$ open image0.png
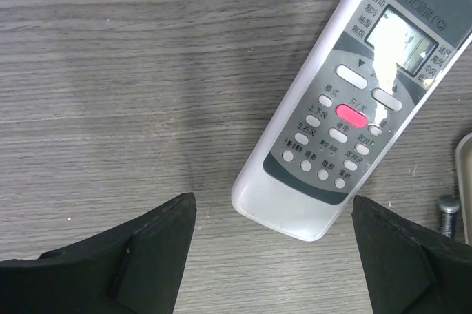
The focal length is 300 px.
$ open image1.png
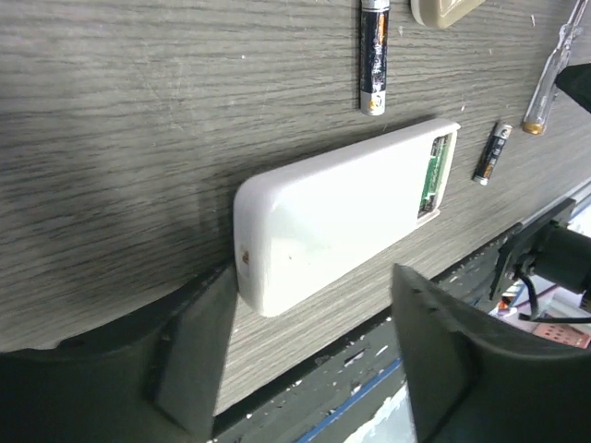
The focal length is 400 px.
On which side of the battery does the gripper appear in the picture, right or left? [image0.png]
left
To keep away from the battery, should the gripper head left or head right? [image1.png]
left
